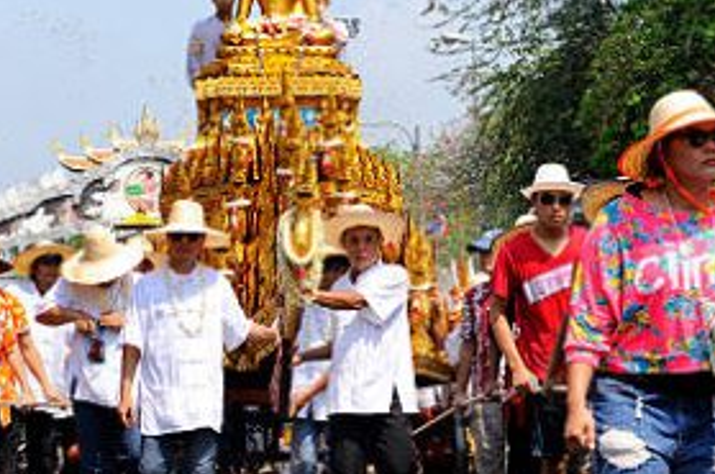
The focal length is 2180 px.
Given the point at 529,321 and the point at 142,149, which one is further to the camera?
the point at 142,149

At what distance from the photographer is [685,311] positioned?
6897mm

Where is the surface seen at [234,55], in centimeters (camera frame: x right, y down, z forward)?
(-123, -183, 2186)

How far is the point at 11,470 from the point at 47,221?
182 feet

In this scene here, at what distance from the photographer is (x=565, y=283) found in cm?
1156

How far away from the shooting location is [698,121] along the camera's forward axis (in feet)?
22.9

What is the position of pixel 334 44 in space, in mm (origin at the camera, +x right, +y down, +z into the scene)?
(-236, -1975, 22424)

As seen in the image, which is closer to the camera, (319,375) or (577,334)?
(577,334)

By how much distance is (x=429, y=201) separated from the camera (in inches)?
2102

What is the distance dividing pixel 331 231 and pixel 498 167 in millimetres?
21414

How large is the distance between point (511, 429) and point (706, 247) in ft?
17.1

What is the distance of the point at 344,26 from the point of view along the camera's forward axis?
22.9 metres

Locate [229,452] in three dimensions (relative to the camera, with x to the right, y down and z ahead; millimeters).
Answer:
(-1187, 1992, 20243)

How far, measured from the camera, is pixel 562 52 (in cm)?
3322

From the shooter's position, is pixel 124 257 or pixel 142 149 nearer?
pixel 124 257

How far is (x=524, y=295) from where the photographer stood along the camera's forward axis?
11731 millimetres

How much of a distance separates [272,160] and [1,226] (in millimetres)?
51399

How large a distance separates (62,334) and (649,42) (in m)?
13.3

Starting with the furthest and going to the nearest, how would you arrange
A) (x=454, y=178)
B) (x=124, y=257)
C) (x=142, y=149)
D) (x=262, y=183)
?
1. (x=142, y=149)
2. (x=454, y=178)
3. (x=262, y=183)
4. (x=124, y=257)

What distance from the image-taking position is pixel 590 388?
7074mm

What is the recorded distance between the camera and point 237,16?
22867 mm

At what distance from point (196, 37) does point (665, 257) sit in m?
16.5

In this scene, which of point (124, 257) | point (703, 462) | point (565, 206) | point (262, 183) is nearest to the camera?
point (703, 462)
